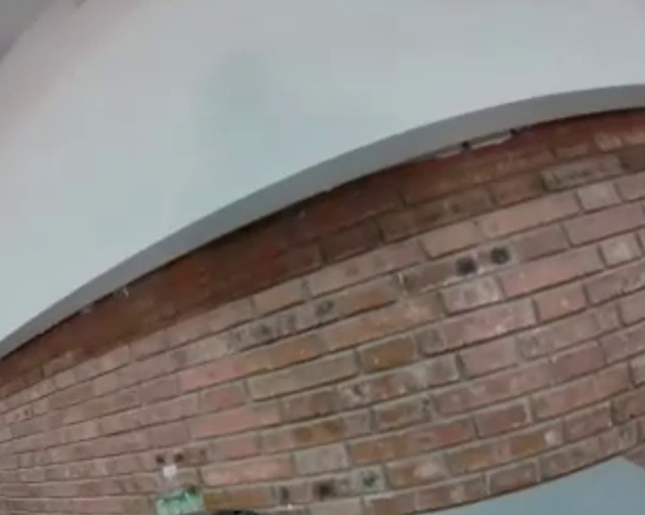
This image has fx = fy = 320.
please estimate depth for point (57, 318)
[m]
~0.703 m
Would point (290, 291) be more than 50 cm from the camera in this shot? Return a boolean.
true
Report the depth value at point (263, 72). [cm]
~68.1 cm
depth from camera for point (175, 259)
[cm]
~75.0 cm
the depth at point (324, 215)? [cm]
~71.8 cm
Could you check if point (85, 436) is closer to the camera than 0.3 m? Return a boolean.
false
